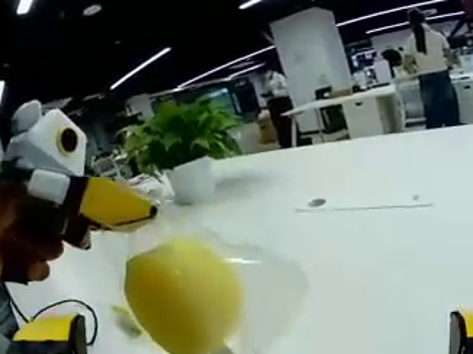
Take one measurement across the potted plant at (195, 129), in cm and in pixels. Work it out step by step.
Real size ≈ 27.2 cm
Opposite edges: (159, 173), (216, 105)
Size in pixels = √((216 − 159)² + (173 − 105)²) = 89 px
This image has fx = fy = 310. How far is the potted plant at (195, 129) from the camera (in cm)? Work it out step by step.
Depth = focal length × real size / size in pixels = 310 × 27.2 / 89 = 94.7 cm
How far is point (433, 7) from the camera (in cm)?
447.4
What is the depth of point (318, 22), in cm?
494.5
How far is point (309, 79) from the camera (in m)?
5.275
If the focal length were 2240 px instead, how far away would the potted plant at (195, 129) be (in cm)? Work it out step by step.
Depth = focal length × real size / size in pixels = 2240 × 27.2 / 89 = 684.6 cm
